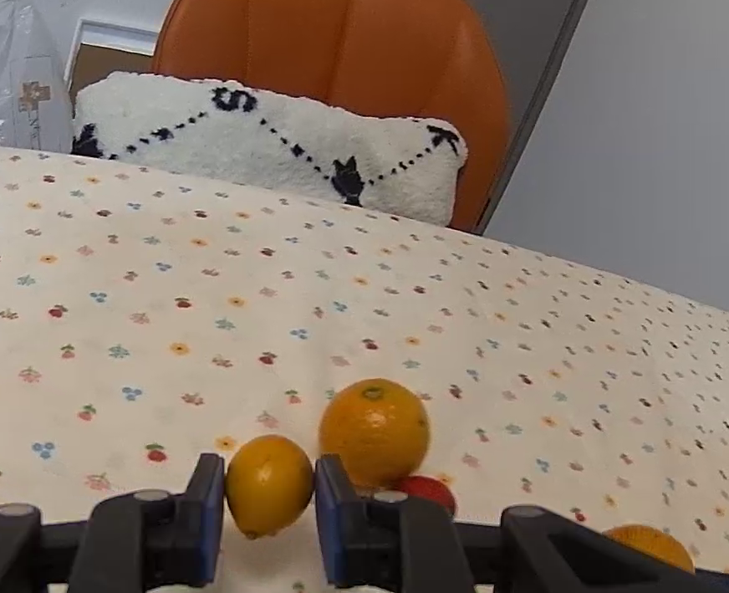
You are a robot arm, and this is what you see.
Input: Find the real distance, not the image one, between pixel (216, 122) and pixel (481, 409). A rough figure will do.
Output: about 458 mm
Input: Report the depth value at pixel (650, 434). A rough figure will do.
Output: about 316 mm
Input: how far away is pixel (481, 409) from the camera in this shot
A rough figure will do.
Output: about 282 mm
